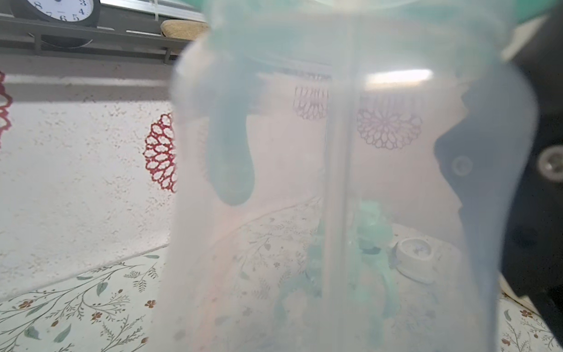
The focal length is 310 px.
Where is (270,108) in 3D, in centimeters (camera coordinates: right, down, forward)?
(-0.3, -2.0, 9.9)

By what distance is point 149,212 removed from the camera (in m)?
0.631

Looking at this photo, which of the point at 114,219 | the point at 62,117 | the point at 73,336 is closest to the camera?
the point at 73,336

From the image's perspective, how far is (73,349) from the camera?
0.410m

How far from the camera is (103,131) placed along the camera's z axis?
0.550m

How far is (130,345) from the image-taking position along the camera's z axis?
1.363 ft

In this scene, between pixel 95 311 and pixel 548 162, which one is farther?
pixel 95 311

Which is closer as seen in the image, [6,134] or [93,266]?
[6,134]

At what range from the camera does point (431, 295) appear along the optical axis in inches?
2.67

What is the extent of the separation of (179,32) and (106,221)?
0.334 m

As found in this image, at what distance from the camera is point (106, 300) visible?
19.17 inches

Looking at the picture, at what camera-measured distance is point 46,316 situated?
1.499ft

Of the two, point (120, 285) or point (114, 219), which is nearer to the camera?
point (120, 285)

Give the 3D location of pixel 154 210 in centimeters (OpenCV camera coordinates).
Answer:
(-24.8, 6.5, 63.5)

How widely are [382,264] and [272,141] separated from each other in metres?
0.049

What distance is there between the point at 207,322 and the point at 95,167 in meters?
0.530

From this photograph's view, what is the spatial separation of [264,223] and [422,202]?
47 mm

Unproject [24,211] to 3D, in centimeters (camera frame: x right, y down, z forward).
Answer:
(-38.6, 5.2, 50.6)

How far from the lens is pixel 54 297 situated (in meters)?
0.491

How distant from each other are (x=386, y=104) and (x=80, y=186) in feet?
1.933

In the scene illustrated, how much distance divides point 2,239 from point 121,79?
285 mm

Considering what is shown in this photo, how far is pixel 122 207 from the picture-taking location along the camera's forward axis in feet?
1.955

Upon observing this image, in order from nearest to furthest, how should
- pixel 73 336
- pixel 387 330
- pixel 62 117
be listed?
pixel 387 330 → pixel 73 336 → pixel 62 117
